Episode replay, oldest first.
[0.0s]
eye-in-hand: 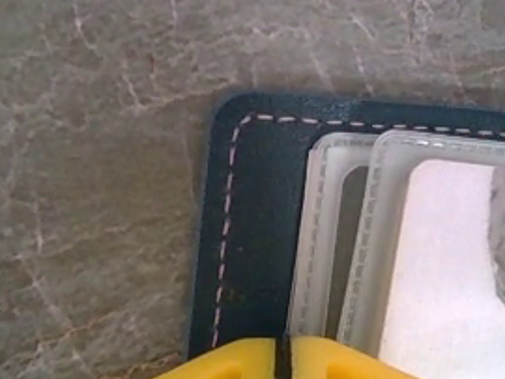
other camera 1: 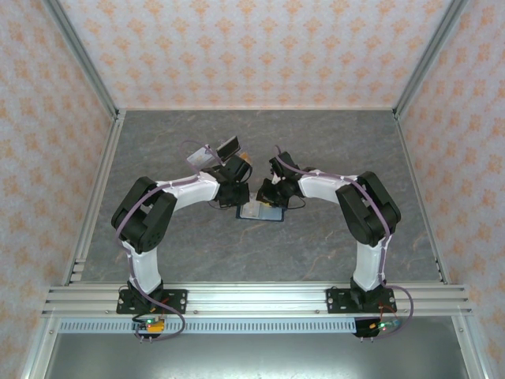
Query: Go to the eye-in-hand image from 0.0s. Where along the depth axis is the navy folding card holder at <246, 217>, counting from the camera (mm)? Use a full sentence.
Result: The navy folding card holder at <246, 217> appears at a camera distance of 93 mm.
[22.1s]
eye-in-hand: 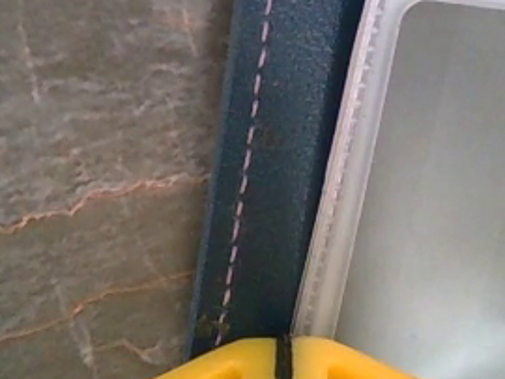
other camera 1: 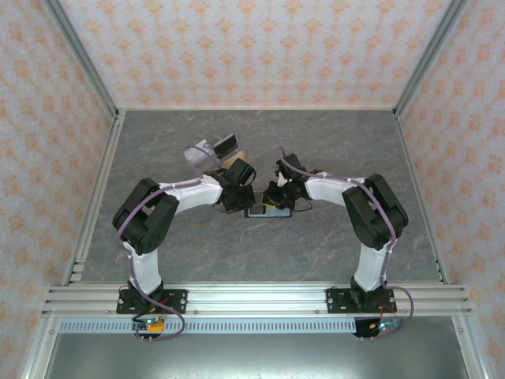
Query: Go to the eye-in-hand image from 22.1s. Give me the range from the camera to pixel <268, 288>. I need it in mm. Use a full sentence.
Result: Looking through the camera, pixel <268, 288> is about 94 mm away.
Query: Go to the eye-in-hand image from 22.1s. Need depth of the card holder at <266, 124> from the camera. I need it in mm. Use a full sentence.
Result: From the lens, the card holder at <266, 124> is about 86 mm away.
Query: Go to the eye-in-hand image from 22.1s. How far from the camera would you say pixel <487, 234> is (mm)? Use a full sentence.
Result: The distance between the lens and pixel <487, 234> is 101 mm.
